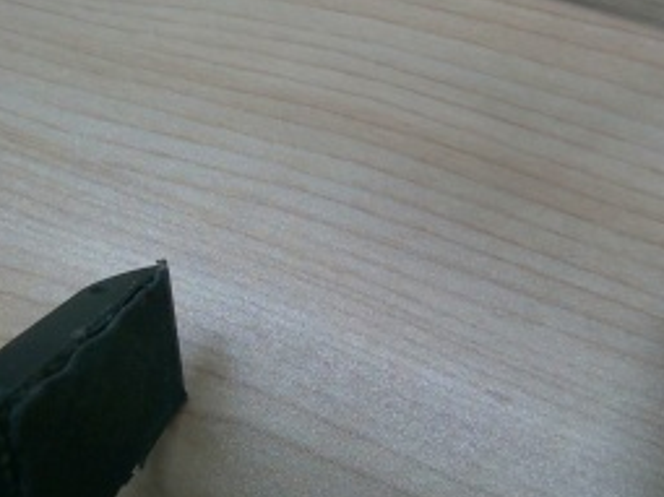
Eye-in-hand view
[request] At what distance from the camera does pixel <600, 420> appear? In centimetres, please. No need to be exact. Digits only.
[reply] 9
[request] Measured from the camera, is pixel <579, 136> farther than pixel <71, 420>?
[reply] yes
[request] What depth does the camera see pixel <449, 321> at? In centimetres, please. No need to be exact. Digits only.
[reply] 10
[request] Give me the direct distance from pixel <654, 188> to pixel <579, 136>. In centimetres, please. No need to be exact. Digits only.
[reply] 2
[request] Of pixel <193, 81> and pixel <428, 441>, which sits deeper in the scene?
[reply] pixel <193, 81>
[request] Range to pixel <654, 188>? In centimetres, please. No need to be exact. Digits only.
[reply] 11
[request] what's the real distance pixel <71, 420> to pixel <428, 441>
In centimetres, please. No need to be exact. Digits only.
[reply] 5
